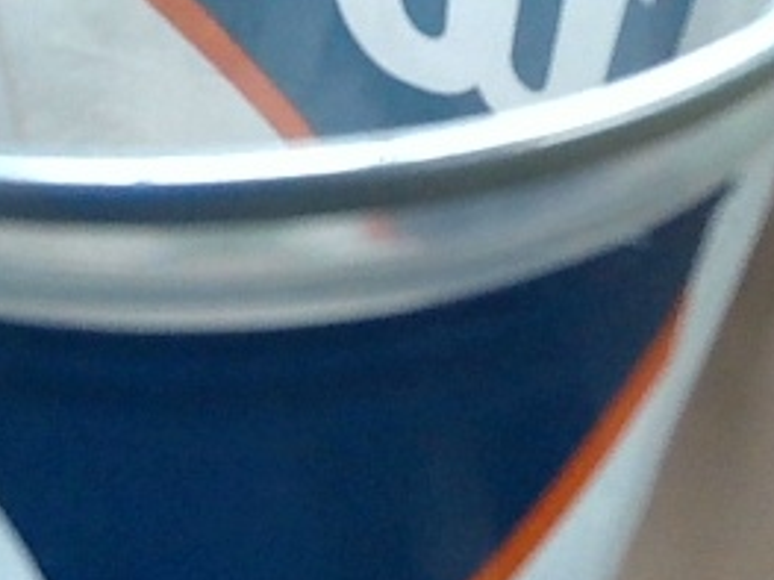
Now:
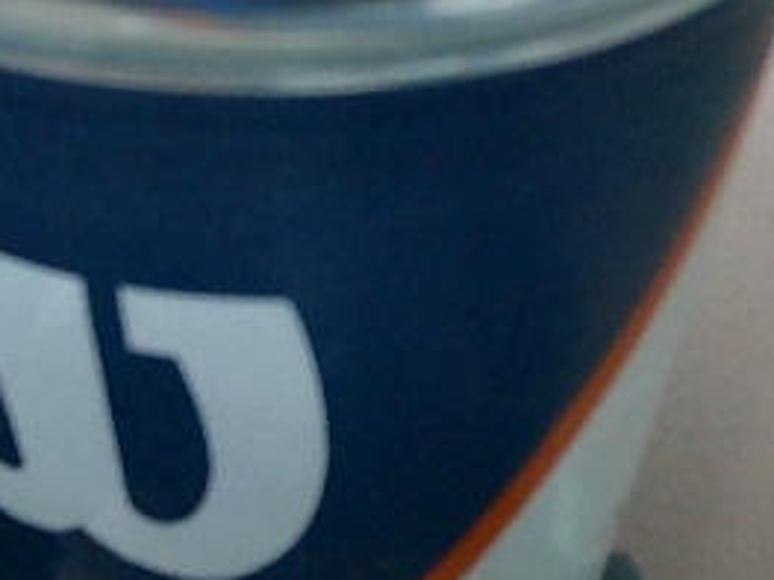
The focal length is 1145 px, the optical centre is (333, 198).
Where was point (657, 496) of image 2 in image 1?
[686, 547]
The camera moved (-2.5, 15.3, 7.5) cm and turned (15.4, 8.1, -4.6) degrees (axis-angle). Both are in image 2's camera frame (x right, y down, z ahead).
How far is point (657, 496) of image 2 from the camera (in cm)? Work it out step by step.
Same point in image 1: (686, 547)
Lens distortion: small
Corrected for the turn = (686, 547) rotated by (-15.4, -8.1, 4.6) degrees = (504, 929)
Disparity in y = 929 − 496 = 433 px
Pixels from centre = 929 − 198 = 731 px
Depth = (focal length × move down − pixels from centre × move ahead) ÷ disparity = (1145 × 15.3 − 731 × 7.5) ÷ 433 = (17518.5 − 5482.5) ÷ 433 = 12036 ÷ 433 = 27.8 cm
